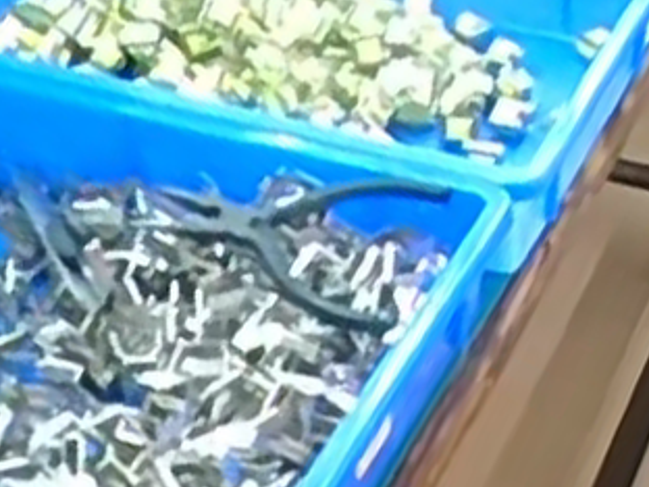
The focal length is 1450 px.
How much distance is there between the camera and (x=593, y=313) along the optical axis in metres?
1.579

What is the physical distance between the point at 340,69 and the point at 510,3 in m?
0.146

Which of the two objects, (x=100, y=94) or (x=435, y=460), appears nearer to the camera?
(x=435, y=460)

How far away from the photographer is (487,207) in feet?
1.902

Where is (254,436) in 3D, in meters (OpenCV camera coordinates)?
(-0.025, 0.069, 0.527)

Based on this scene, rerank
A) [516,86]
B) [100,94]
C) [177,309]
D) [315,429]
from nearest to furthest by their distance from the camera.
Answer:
[315,429], [177,309], [100,94], [516,86]

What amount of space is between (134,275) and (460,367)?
143 mm

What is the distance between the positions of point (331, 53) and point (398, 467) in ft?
0.950

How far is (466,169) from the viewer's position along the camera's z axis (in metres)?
0.611

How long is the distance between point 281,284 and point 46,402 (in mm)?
100

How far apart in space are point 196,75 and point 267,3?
0.222ft

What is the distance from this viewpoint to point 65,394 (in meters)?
0.576

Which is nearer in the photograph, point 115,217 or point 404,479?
point 404,479

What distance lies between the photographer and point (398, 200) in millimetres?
603

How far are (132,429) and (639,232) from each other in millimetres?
1164

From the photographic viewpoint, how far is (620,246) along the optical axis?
1619 millimetres

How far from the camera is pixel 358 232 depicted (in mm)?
610

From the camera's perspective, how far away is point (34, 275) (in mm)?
647

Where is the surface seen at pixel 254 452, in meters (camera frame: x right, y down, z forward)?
(-0.025, 0.075, 0.524)

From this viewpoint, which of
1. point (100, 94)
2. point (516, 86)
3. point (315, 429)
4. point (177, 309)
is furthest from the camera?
point (516, 86)

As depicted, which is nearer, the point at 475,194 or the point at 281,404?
the point at 281,404

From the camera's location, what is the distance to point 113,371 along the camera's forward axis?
0.593m

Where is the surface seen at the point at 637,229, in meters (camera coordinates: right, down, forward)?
(0.358, -0.016, 1.636)
